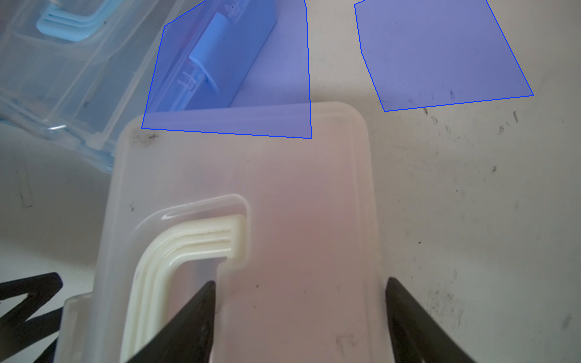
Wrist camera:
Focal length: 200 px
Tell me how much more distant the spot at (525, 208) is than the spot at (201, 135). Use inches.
3.7
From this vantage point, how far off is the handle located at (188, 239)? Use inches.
4.1
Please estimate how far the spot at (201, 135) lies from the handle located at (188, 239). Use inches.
2.1
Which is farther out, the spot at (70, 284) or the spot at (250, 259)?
spot at (70, 284)
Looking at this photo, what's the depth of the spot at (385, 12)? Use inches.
10.8
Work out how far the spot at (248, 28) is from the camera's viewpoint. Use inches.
8.7
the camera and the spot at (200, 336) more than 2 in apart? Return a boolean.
true
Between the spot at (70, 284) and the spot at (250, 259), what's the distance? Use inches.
10.3
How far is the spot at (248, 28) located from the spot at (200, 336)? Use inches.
10.0
